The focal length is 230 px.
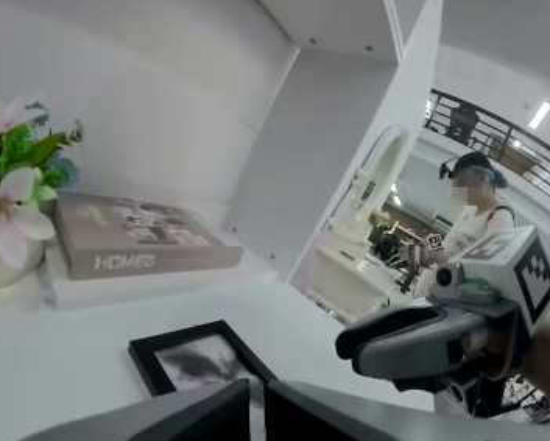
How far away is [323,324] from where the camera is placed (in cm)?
39.6

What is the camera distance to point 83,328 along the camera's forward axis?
0.166 m

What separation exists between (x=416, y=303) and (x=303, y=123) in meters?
0.432

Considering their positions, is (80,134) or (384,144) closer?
(80,134)

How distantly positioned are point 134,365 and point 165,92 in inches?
16.34

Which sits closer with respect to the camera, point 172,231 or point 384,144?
point 172,231

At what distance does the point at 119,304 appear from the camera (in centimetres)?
21.7

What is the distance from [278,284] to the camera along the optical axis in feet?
1.556

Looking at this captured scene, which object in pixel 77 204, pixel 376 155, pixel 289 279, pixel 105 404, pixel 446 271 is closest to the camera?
pixel 105 404

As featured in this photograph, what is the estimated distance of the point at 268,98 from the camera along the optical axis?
1.822 ft

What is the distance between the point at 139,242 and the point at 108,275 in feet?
0.181

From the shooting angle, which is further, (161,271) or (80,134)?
(161,271)

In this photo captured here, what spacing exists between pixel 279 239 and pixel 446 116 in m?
4.787

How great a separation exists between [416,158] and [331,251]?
3814 millimetres

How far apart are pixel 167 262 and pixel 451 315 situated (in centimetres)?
31.5

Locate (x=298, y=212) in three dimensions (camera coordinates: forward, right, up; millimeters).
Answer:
(498, 49, 17)

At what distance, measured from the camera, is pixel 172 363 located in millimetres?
168

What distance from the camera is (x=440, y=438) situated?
38mm

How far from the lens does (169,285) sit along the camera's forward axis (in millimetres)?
279

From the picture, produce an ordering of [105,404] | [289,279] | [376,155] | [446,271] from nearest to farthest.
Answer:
[105,404] → [446,271] → [289,279] → [376,155]

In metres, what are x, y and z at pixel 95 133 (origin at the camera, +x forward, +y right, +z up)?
(0.309, -0.271, 0.147)

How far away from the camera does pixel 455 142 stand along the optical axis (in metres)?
3.298

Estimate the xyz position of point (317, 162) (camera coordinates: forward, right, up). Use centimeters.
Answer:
(48.8, 8.6, 12.0)
